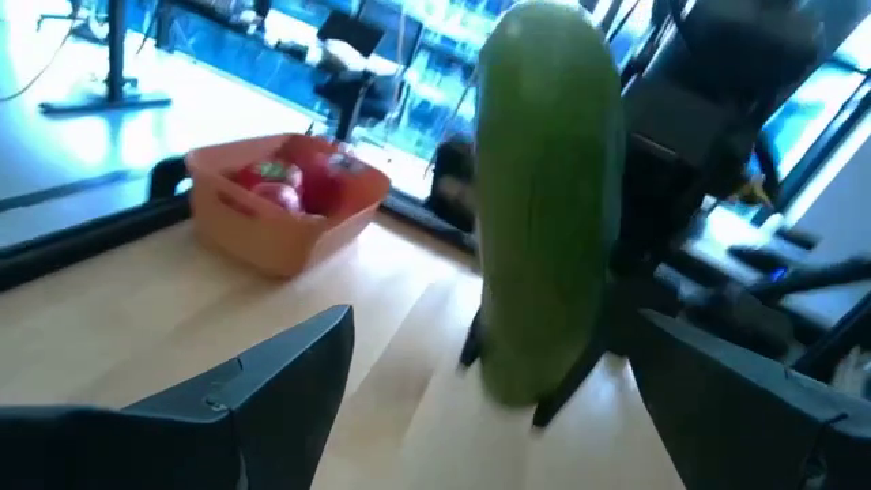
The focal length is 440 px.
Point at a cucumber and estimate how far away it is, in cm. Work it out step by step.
Pixel: (545, 204)
Edges: (477, 202), (620, 206)
Apparent size = √((620 - 477)² + (206 - 202)²) = 143 px
Real size ≈ 3.8 cm
Depth = focal length × real size / apparent size = 440 × 3.8 / 143 = 11.7 cm
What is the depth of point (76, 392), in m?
0.260
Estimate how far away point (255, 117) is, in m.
3.128
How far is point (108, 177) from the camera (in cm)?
193.8
